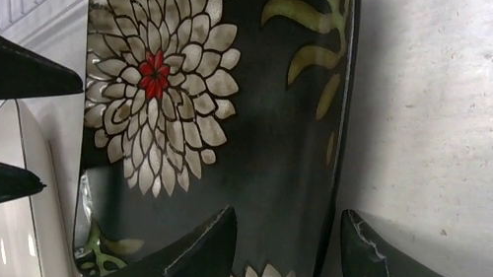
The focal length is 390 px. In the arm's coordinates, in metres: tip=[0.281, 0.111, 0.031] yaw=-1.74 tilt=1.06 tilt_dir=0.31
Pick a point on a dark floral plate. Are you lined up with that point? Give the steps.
Dark floral plate: at (221, 46)
Where the gripper would land, going straight down: (295, 217)
Offset right in the picture ~ -0.046 m
Offset up in the picture ~ 0.076 m
Picture right, in the arm's axes = (cos(yaw), sin(yaw)) = (cos(-1.74), sin(-1.74)) = (-0.168, -0.986)
Picture up, in the arm's axes = (-sin(yaw), cos(yaw)) = (0.986, -0.168)
Move = offset right * picture right + offset up * picture up = -0.046 * (-0.168, -0.986) + 0.076 * (0.986, -0.168) = (0.083, 0.033) m
New position = tip + move = (0.281, 0.111) + (0.083, 0.033) = (0.364, 0.144) m
Distance to move = sqrt(0.083**2 + 0.033**2) = 0.089 m
Lined up (within 0.02 m)? 0.089 >= 0.02, so no
